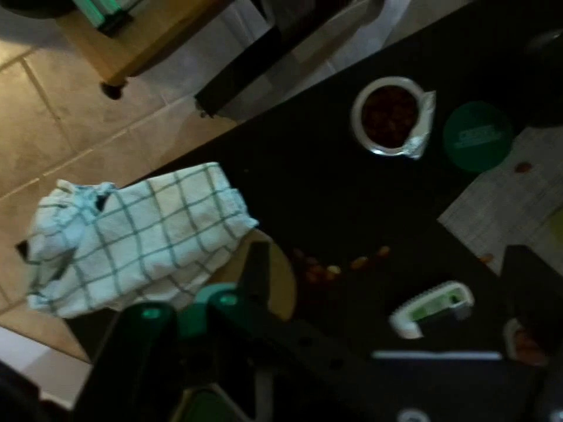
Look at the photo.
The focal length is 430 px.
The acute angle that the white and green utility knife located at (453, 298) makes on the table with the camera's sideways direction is 24°.
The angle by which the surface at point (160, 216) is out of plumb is 69°.
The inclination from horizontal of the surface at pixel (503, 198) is 1°.
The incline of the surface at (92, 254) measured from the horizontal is 30°.
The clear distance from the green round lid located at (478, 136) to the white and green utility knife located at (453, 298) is 139 mm.
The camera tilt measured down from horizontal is 81°.
